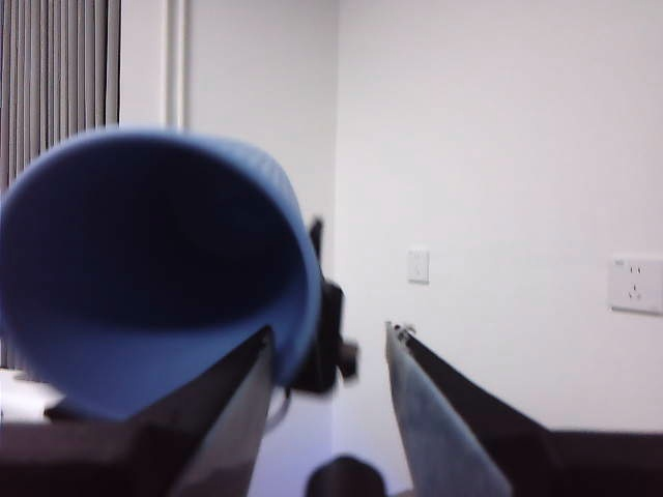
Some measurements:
What's the camera depth reading for point column 384, row 112?
124.2 cm.
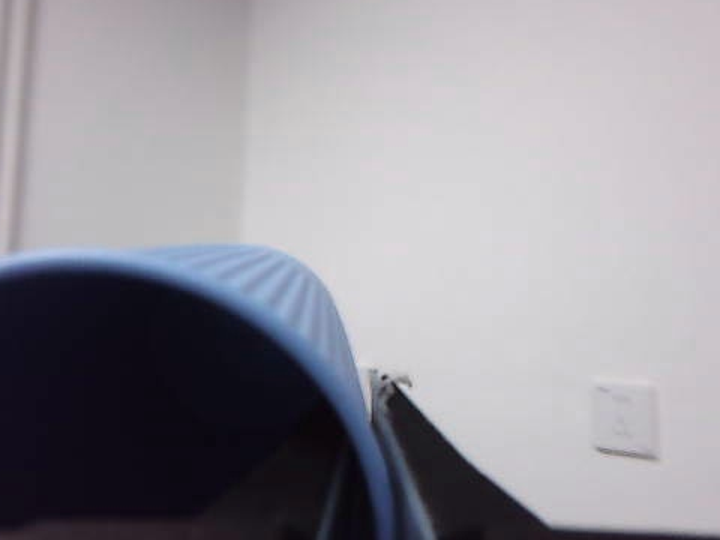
What's the camera depth reading for point column 594, row 300?
94.8 cm.
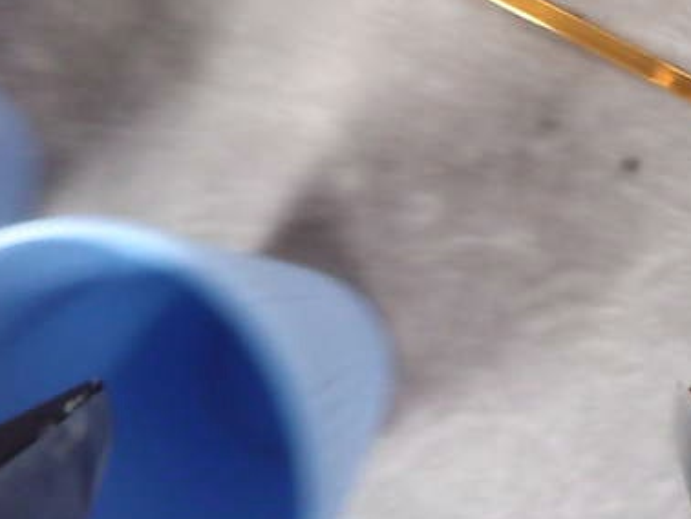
What's the camera depth reading for point column 324, row 229?
22.8 cm.
